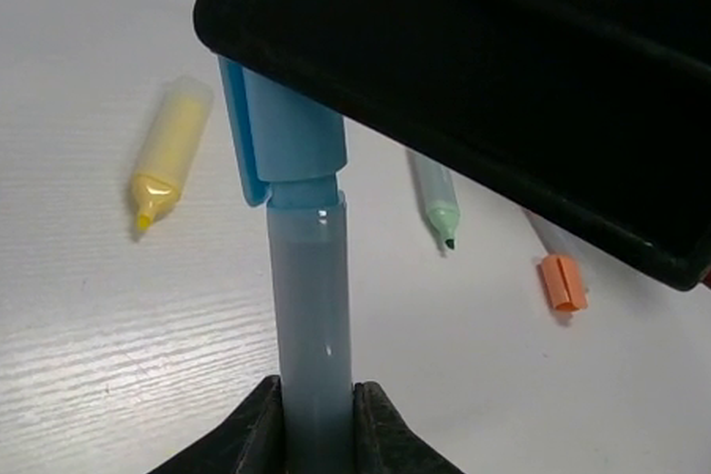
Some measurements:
Give me the width of the yellow marker, please. Report lengths in centimetres. Answer in JSON. Answer: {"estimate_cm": 2.5}
Who's closer to the camera, the yellow marker or the mint pen? Answer in JSON. Answer: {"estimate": "yellow marker"}
